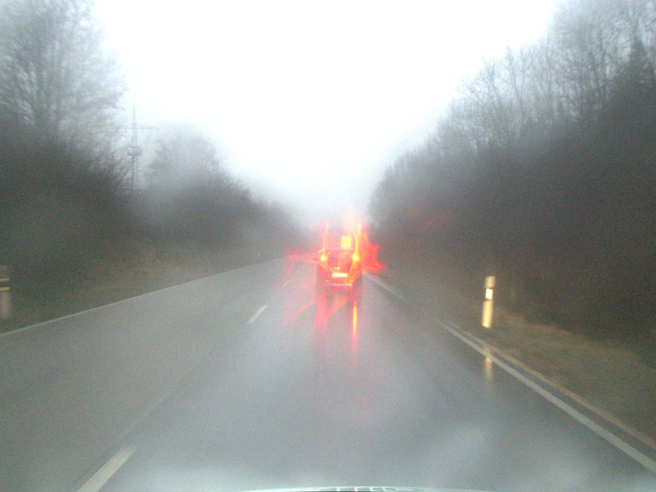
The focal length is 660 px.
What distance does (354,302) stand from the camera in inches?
901

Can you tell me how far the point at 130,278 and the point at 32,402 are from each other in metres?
21.4

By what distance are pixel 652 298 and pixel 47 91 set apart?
99.5ft

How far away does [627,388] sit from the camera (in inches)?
290

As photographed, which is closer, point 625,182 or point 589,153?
point 625,182

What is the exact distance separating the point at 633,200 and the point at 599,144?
12.2 m

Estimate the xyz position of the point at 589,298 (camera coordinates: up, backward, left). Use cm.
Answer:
(-138, -1829, -727)

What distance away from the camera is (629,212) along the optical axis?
15.1 metres

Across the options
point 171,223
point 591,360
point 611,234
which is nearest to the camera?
point 591,360

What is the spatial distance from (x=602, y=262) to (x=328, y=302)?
887cm

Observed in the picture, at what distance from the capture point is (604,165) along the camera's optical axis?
86.7ft

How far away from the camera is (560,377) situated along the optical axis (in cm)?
815

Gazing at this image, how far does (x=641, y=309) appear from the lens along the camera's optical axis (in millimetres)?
14693

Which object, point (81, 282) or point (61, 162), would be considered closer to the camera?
point (81, 282)

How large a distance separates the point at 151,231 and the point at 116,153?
32.4 ft

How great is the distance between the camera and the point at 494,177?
123 ft

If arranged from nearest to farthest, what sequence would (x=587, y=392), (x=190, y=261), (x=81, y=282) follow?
1. (x=587, y=392)
2. (x=81, y=282)
3. (x=190, y=261)

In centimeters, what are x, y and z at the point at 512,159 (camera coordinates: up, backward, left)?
(471, -3755, -1052)

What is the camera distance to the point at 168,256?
3905 cm

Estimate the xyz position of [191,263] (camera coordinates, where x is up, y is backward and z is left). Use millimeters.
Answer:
(-1053, -41922, 8615)

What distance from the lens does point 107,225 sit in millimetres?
32693

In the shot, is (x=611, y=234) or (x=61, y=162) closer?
(x=611, y=234)

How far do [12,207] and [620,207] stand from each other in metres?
19.4
